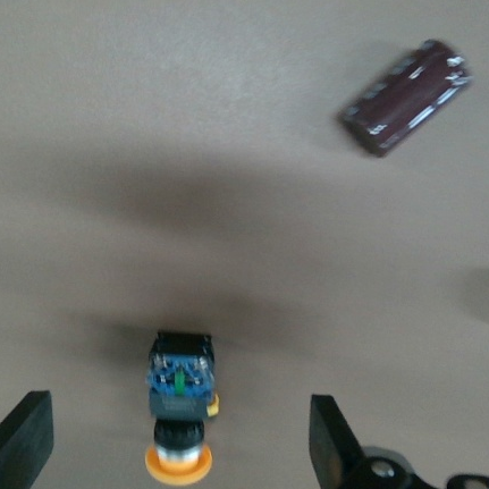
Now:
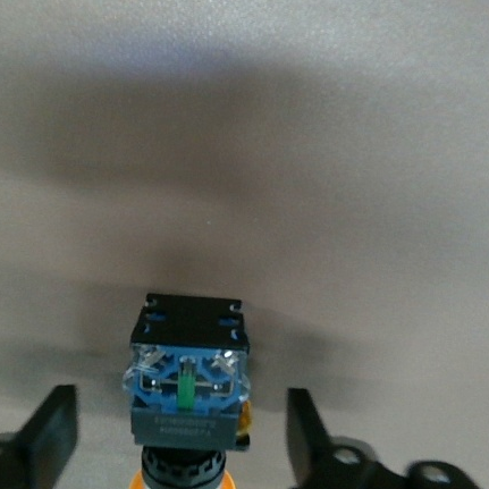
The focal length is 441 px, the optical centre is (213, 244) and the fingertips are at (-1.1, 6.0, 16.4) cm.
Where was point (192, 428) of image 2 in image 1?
[183, 407]
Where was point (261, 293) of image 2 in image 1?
[222, 330]
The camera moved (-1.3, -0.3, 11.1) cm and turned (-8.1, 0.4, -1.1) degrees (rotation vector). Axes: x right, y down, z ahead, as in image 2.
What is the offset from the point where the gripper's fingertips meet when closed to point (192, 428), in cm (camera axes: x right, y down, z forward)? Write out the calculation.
In image 1: (183, 407)
Lens distortion: small
Without the rotation = (183, 407) rotated by (8.1, -0.4, 1.1) degrees = (179, 339)
Parallax in y = 339 - 428 = -89 px
Pixels from centre = 339 - 244 = 95 px
Depth = (focal length * move down - pixels from centre * move ahead) / parallax = (441 * (-0.3) - 95 * 11.1) / (-89) = (-132.3 - 1054.5) / (-89) = -1186.8 / (-89) = 13.3 cm
Right of the camera = (x - centre x) * depth / focal length = (192 - 213) * 13.3 / 441 = -0.6 cm
Down from the camera = (y - centre y) * depth / focal length = (428 - 244) * 13.3 / 441 = 5.5 cm
Offset = (right, down, depth) - fingertips = (-0.6, 5.5, 13.3) - (-1.1, 6.0, 16.4) = (0.5, -0.5, -3.1) cm
Between the fingers? maybe
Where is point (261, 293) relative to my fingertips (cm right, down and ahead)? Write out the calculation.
In image 1: (222, 330)
Lens distortion: small
Without the rotation = (222, 330) rotated by (8.1, -0.4, 1.1) degrees = (218, 267)
Parallax in x = 218 - 261 = -43 px
Pixels from centre = 218 - 213 = 5 px
Depth = (focal length * move right - pixels from centre * move ahead) / parallax = (441 * (-1.3) - 5 * 11.1) / (-43) = (-573.3 - 55.5) / (-43) = -628.8 / (-43) = 14.6 cm
Right of the camera = (x - centre x) * depth / focal length = (261 - 213) * 14.6 / 441 = 1.6 cm
Down from the camera = (y - centre y) * depth / focal length = (293 - 244) * 14.6 / 441 = 1.6 cm
Offset = (right, down, depth) - fingertips = (1.6, 1.6, 14.6) - (-1.1, 6.0, 16.4) = (2.7, -4.4, -1.8) cm
Between the fingers? no
